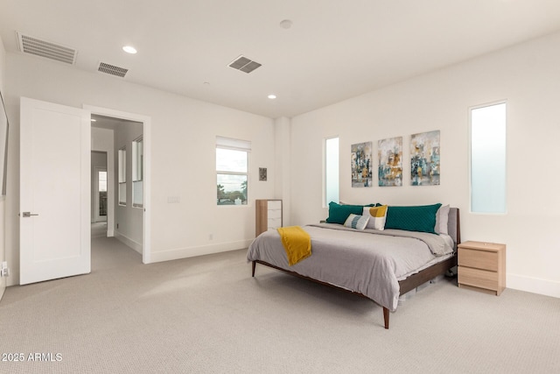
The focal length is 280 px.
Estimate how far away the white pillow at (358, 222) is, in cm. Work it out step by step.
Edges: (346, 219), (367, 223)
Real size ≈ 31.5 cm
Apparent size = sqrt((367 - 346)^2 + (223 - 219)^2) = 21 px
Distance = focal length * real size / apparent size = 280 * 31.5 / 21 = 420.0 cm
